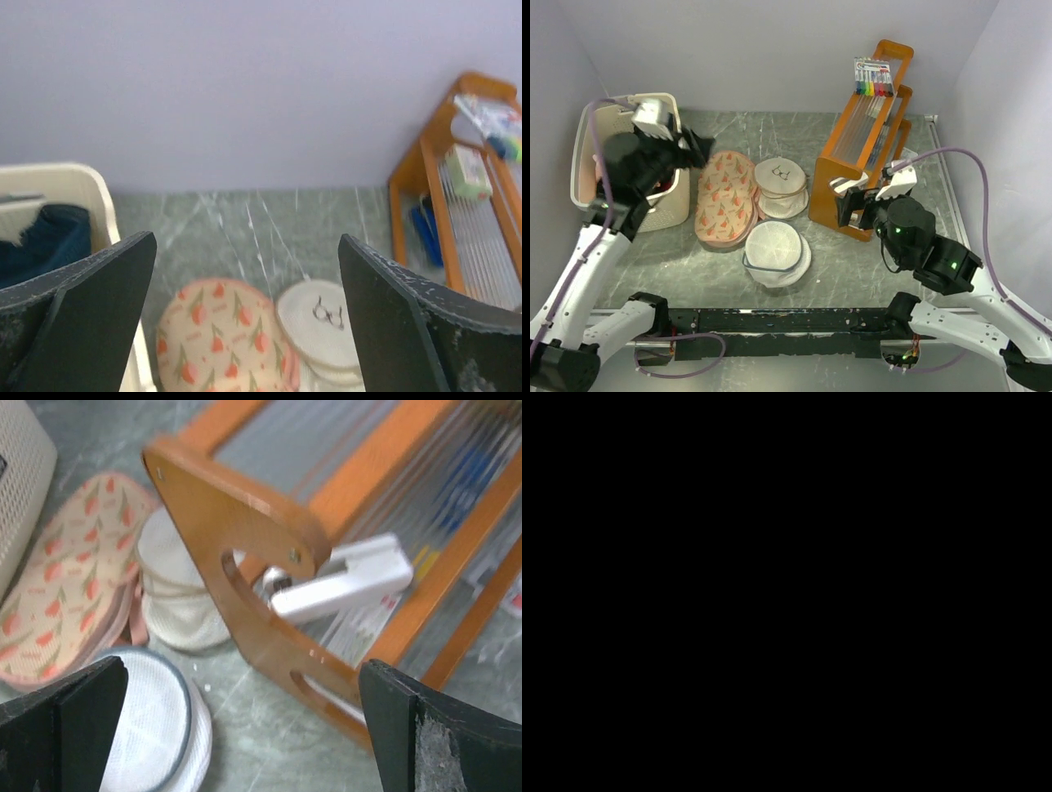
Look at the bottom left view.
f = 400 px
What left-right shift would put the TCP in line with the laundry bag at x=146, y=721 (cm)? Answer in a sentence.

The horizontal offset in the image from the tool tip to the laundry bag at x=146, y=721 is 11.2 cm left.

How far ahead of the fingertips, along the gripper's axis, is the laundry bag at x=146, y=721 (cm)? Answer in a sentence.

Moving straight along its axis, the tool tip reaches the level of the laundry bag at x=146, y=721 after 10.6 cm.

